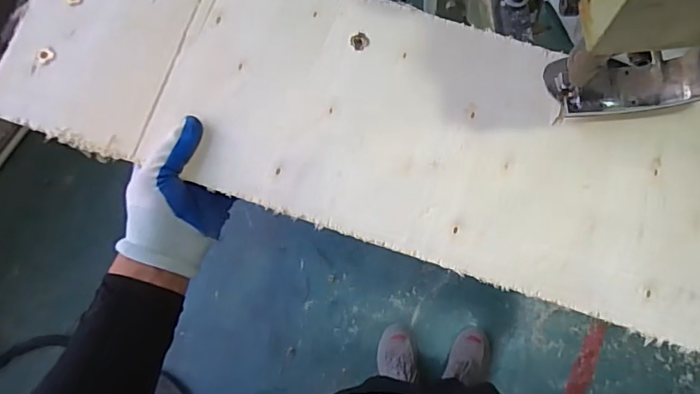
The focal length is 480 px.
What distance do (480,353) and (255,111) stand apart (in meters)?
1.053

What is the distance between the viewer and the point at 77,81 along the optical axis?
0.480 meters

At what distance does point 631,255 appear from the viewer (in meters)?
0.393

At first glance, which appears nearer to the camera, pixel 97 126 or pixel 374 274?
pixel 97 126

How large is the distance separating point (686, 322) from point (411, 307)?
1.024m

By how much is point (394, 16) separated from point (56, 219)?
1.500 metres

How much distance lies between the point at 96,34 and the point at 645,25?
0.475 m

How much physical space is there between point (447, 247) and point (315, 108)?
0.174m

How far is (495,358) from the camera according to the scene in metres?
1.328

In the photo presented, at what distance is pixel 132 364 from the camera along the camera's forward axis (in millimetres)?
426

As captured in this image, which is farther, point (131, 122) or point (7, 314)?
point (7, 314)

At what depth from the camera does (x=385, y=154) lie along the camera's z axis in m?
0.429

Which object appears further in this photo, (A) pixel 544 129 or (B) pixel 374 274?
(B) pixel 374 274

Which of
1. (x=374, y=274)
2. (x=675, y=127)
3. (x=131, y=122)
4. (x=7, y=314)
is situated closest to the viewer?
(x=675, y=127)

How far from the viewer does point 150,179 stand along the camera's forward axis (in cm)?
43.0

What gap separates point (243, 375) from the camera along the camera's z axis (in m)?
1.422

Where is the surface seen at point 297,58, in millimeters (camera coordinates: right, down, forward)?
(-47, -132, 453)

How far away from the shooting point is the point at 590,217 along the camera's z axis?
1.316ft

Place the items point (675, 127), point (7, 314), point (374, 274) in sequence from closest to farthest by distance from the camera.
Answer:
point (675, 127), point (374, 274), point (7, 314)

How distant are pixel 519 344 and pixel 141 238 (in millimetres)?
1151

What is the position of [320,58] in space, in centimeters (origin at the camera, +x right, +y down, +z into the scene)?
(-2.6, -13.2, 45.0)

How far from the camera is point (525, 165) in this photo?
1.355 feet

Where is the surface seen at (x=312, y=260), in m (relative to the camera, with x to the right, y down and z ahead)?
(-0.098, 0.180, 1.457)
